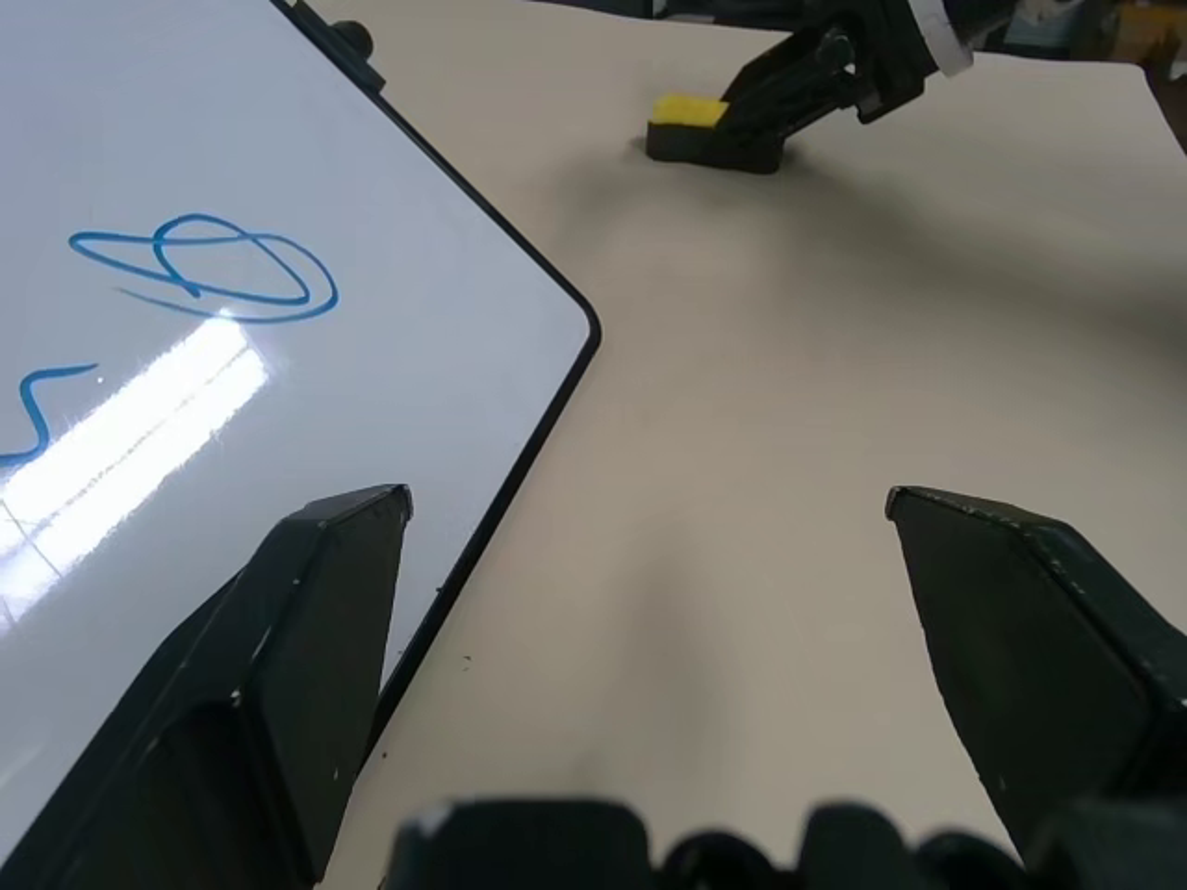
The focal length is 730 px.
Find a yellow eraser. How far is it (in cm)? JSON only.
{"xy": [674, 110], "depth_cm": 34.3}
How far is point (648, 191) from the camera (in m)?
0.345
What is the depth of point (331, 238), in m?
0.189
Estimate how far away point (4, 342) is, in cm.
13.0
